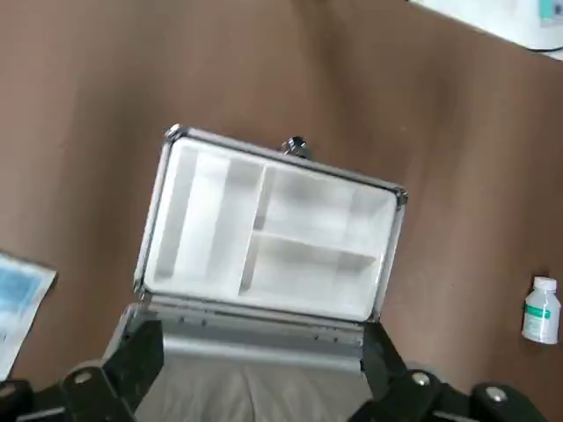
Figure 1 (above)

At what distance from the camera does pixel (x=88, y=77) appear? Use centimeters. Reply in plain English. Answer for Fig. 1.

Around 38.5 cm.

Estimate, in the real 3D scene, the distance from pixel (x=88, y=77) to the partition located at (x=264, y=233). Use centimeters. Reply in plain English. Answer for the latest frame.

About 26.9 cm.

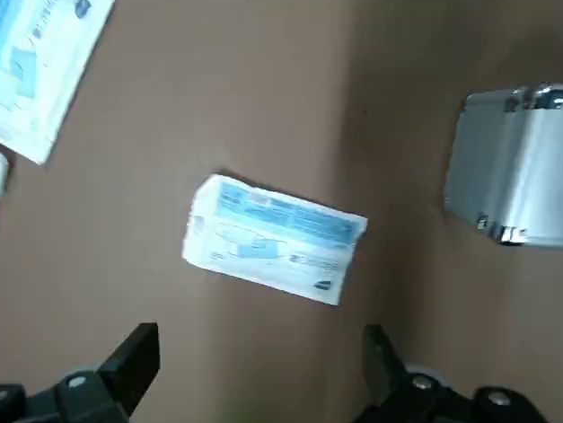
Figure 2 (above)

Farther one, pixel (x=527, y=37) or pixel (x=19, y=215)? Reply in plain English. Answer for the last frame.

Looks like pixel (x=19, y=215).

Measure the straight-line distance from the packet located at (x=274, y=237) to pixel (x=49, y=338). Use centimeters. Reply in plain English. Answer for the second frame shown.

~41.9 cm

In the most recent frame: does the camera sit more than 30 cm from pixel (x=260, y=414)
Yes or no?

Yes.

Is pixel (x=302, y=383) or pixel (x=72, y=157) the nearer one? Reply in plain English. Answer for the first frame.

Pixel (x=302, y=383) is closer.

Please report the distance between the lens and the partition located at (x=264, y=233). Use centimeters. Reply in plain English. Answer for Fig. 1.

Estimated at 36.3 cm.

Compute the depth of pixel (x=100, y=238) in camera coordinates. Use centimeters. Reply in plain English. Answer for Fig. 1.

Depth: 39.9 cm.

